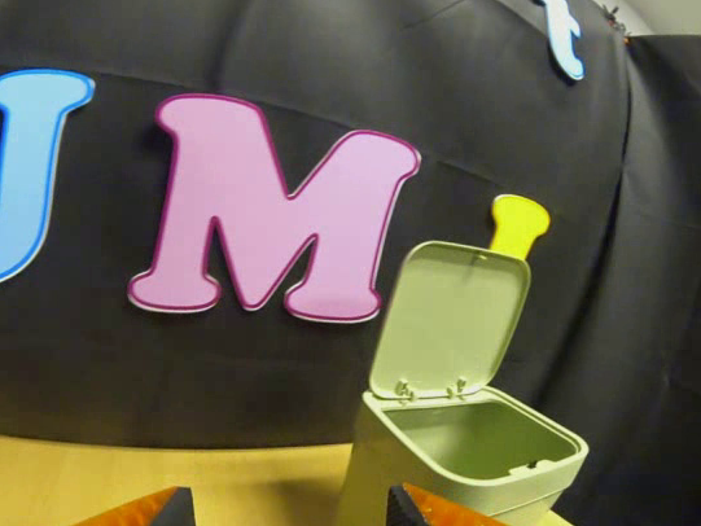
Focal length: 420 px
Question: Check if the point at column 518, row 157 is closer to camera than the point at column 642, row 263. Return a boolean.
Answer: true

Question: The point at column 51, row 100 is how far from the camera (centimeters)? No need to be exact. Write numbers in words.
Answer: thirty-three centimetres

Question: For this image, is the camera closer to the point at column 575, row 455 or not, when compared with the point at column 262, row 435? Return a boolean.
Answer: true

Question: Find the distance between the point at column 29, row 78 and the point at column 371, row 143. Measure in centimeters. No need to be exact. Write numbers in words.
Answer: forty-three centimetres

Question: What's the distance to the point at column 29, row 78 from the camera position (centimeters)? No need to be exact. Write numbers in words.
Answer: thirty centimetres

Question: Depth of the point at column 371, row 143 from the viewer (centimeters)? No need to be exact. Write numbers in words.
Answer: fifty-three centimetres

